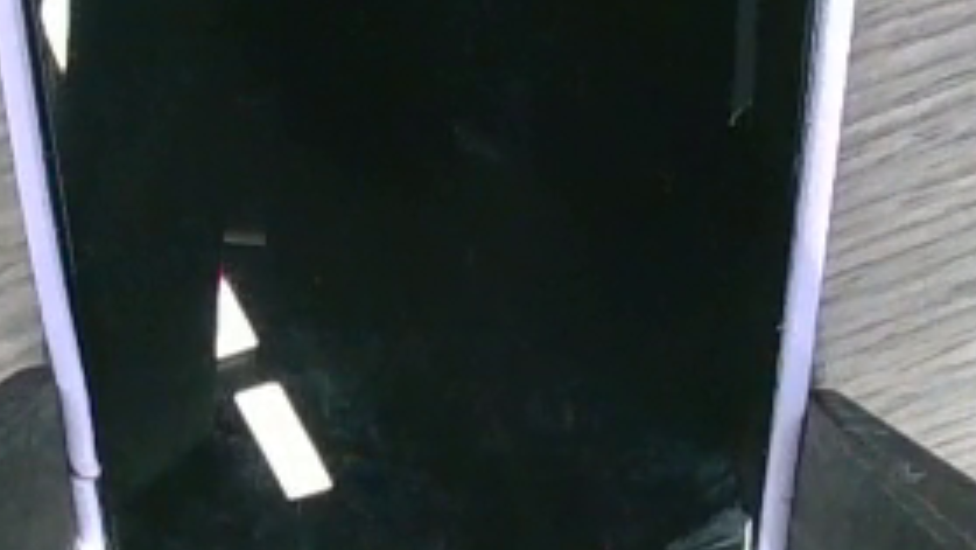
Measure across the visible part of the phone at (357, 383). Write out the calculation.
Actual span ≈ 7.6 cm
Edge pixels: (61, 383), (809, 383)
Span in pixels = 809 - 61 = 748 px
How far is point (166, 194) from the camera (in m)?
0.131
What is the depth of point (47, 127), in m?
0.129
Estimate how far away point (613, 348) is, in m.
0.136
